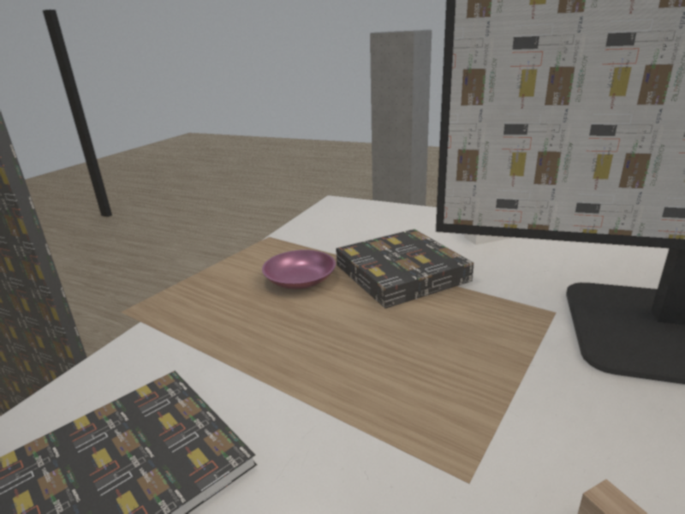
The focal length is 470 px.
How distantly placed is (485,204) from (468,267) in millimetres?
133

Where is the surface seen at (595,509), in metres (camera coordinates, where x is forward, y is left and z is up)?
(0.288, -0.156, -0.156)

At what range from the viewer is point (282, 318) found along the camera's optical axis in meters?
0.56

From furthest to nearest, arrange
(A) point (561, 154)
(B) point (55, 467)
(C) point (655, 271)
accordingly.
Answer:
(C) point (655, 271)
(A) point (561, 154)
(B) point (55, 467)

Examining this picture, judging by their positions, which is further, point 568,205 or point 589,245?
point 589,245

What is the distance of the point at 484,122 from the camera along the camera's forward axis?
0.45m

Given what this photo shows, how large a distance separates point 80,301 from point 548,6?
8.071 feet

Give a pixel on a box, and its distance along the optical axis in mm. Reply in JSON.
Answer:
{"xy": [403, 266], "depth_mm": 597}

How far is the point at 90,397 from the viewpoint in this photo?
1.461ft

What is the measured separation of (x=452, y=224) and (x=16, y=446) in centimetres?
45.5

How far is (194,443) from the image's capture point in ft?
1.23

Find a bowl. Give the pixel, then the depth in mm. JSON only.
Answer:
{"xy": [299, 268], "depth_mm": 660}

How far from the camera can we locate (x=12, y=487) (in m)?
0.34

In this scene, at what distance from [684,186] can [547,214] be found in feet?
0.38

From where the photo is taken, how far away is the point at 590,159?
0.44m

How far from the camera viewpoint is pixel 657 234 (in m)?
0.45

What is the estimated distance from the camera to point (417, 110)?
2380 mm

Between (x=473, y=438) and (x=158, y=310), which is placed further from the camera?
(x=158, y=310)

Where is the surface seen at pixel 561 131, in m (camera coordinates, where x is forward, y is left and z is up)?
(0.436, -0.205, 0.117)
